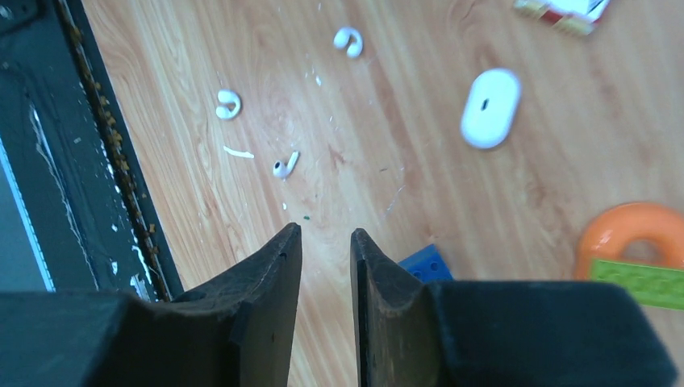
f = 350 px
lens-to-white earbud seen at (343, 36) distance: 31.7 cm
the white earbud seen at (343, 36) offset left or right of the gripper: 0.9 cm to the right
